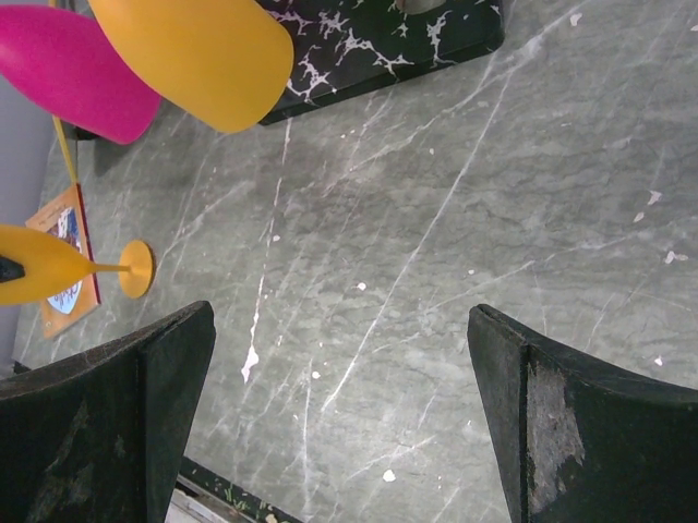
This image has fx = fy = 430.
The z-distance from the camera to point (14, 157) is 68.8 centimeters.
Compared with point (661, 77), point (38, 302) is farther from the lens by 37.7 centimeters.
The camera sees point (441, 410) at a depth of 33.7 centimeters.
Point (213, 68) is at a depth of 23.7 centimeters.
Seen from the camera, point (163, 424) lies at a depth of 10.6 centimeters.
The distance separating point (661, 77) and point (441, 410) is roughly 28.4 centimeters.
